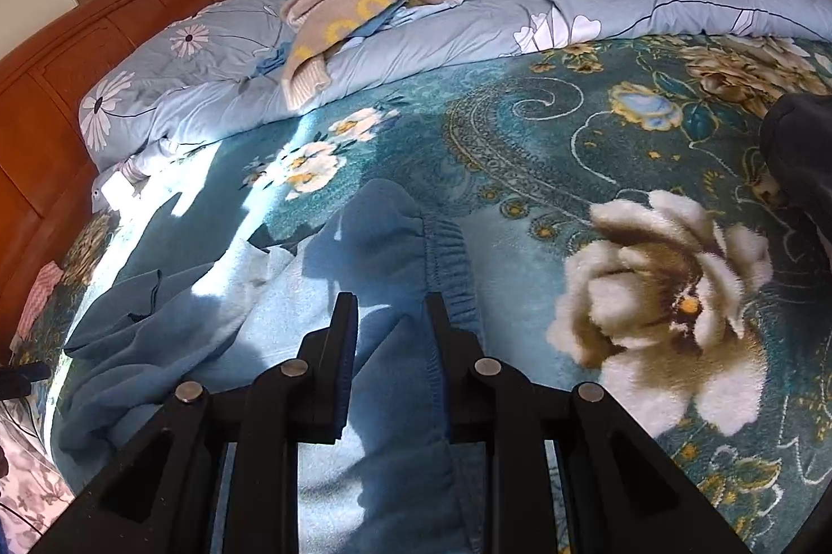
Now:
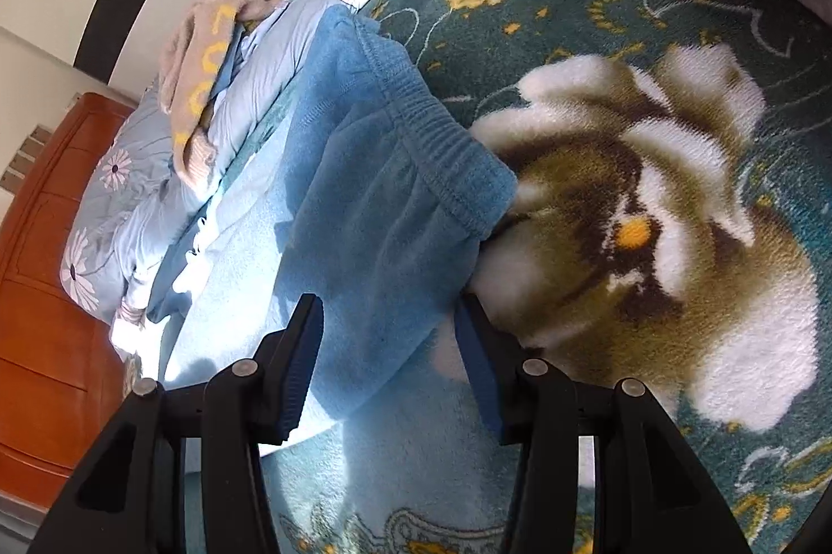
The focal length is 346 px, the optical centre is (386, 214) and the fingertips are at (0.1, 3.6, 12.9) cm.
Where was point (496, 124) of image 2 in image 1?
[629, 209]
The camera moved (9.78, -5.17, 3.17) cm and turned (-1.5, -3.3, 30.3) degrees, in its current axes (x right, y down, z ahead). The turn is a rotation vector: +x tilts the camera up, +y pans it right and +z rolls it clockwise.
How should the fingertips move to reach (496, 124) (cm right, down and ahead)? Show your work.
Same point in image 1: (629, 209)
Lens distortion: too large to triangulate
Depth ~ 14.7 cm
Right of the camera ~ 5.0 cm
Down from the camera ~ -4.1 cm
Offset = (right, down, depth) - fingertips = (5.0, -4.1, 14.7) - (0.1, 3.6, 12.9) = (4.9, -7.7, 1.8) cm
Between the fingers? no
